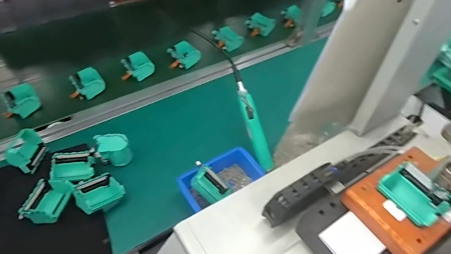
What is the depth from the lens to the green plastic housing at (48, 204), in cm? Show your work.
Edge pixels: (18, 218), (71, 184)
Actual size across the line of sight: about 10.8 cm
Apparent size = sqrt((71 - 18)^2 + (218 - 184)^2) = 63 px
Focal length: about 330 px
Depth = focal length * actual size / apparent size = 330 * 10.8 / 63 = 56.6 cm
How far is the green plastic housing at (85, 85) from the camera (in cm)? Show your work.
Edge pixels: (71, 82), (105, 82)
Actual size across the line of sight: about 8.1 cm
Apparent size = 105 - 71 = 34 px
Depth = focal length * actual size / apparent size = 330 * 8.1 / 34 = 78.6 cm
